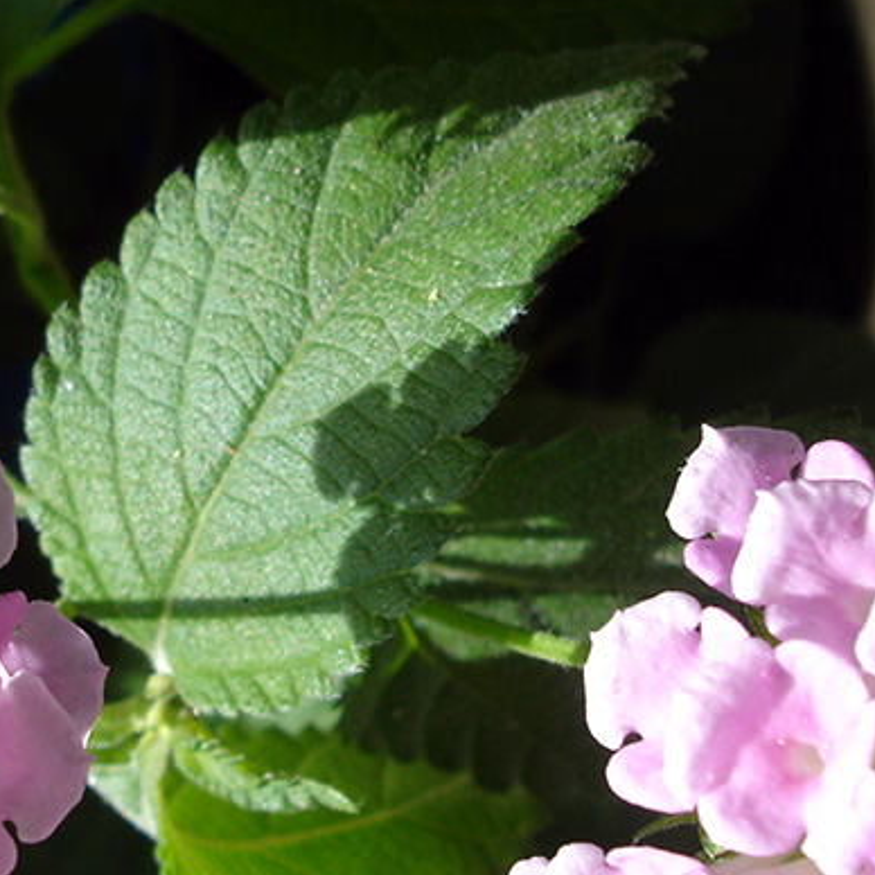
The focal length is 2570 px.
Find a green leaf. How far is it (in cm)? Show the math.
Pixel: (310, 361)
Opposite edges: (116, 628), (553, 59)
Apparent size = √((553 − 116)² + (628 − 59)²) = 717 px
Actual size ≈ 3.6 cm
Distance from the camera = focal length × actual size ÷ apparent size = 2570 × 3.6 ÷ 717 = 12.9 cm
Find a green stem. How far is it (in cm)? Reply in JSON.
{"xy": [504, 632], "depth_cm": 13.8}
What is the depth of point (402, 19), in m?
0.16
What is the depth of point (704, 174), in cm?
19.4
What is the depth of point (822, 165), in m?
0.20
